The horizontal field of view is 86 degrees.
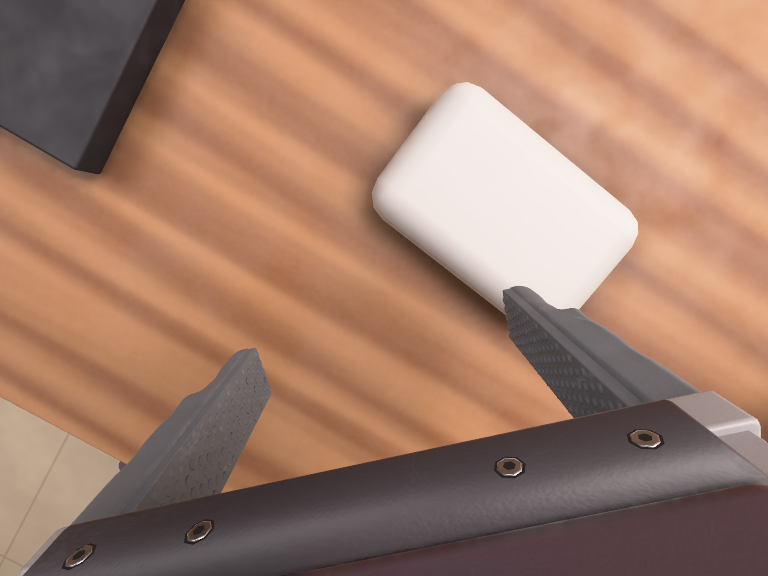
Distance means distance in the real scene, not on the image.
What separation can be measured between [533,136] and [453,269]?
3.26 inches

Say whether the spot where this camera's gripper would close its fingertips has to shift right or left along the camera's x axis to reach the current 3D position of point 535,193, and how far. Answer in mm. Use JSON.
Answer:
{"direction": "right", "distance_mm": 82}

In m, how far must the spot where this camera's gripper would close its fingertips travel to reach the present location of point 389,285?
0.08

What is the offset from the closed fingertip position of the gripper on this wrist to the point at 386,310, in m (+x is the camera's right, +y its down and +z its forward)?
(0.002, -0.010, 0.080)

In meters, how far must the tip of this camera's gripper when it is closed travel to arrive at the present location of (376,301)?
0.08

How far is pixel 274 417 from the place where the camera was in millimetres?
274

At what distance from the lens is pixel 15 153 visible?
0.827 ft

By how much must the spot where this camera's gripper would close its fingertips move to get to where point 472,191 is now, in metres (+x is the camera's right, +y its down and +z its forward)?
(0.048, -0.076, 0.036)

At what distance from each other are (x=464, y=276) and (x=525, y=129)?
85mm

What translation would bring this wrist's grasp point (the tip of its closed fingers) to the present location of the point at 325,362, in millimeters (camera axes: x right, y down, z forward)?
(-38, 24, 85)

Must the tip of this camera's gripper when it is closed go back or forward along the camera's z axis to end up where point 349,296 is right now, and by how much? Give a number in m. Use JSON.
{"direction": "forward", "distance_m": 0.079}

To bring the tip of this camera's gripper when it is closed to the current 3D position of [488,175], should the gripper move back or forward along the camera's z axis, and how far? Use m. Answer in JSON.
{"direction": "forward", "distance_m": 0.035}

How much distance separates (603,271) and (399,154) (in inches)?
5.12

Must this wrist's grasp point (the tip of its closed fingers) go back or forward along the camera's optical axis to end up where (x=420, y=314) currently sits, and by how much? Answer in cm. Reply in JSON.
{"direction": "forward", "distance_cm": 8.0}

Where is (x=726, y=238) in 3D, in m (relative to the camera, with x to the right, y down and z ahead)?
(0.214, -0.031, 0.257)

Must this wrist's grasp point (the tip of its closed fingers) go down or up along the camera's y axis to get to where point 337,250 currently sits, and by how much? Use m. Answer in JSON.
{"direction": "up", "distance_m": 0.048}

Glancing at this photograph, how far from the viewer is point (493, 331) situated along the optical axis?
0.27 m

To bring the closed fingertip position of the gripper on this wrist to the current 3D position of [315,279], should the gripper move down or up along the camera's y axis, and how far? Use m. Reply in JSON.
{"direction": "up", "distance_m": 0.030}

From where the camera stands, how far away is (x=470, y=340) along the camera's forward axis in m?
0.27

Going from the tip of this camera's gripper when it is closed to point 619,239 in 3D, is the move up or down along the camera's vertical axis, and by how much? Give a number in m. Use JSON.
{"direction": "up", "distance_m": 0.051}
